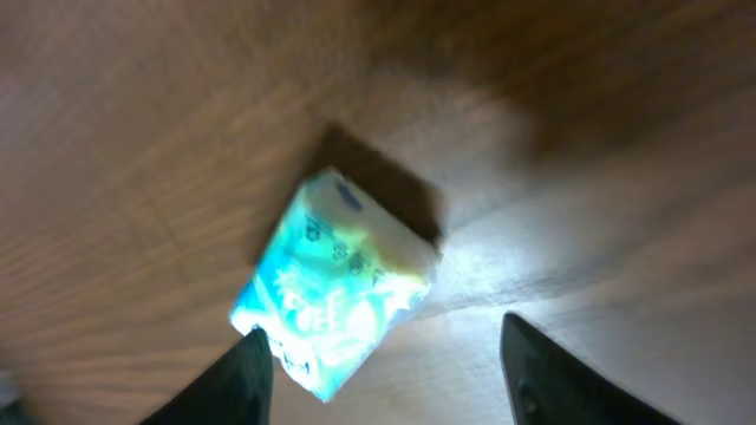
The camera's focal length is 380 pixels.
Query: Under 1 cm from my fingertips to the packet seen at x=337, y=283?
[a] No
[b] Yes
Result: [a] No
